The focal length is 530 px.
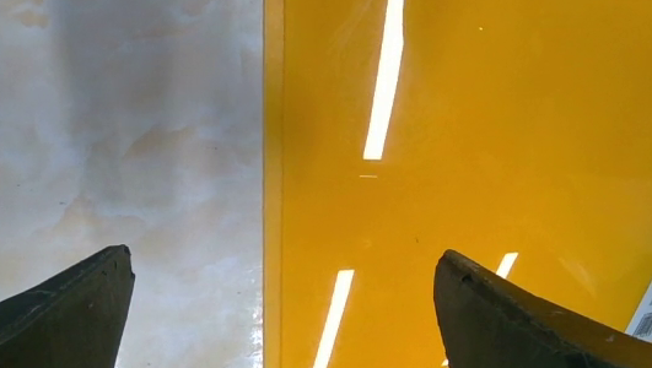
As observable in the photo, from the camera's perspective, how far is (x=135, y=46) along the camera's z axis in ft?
0.462

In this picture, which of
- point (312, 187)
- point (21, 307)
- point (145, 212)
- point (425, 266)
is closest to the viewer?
point (21, 307)

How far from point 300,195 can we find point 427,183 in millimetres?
53

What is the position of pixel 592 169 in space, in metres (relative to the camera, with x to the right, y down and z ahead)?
(0.117, -0.006, 0.244)

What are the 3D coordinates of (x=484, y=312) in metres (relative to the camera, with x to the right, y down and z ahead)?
(0.033, 0.027, 0.114)

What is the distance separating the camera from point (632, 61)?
220 mm

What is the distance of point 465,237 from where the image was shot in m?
0.234

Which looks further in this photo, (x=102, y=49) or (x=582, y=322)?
(x=102, y=49)

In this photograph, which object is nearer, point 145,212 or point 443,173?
point 145,212

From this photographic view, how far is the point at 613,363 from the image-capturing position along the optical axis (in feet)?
0.245

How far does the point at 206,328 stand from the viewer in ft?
0.661

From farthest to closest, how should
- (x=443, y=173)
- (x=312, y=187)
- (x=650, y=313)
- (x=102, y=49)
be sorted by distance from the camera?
1. (x=650, y=313)
2. (x=443, y=173)
3. (x=312, y=187)
4. (x=102, y=49)

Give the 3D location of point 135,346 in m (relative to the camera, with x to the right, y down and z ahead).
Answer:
(-0.072, 0.061, 0.192)

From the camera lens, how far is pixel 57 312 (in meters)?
0.097

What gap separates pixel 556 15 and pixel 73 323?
18.2cm

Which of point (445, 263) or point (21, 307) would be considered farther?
point (445, 263)

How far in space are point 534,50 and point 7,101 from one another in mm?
173

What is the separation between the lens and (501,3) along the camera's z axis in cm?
18.2

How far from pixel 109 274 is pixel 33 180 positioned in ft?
0.143

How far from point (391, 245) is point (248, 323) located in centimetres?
6.5

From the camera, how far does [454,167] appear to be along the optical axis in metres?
0.211

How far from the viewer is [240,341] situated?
0.212 metres

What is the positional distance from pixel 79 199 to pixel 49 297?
0.201 feet
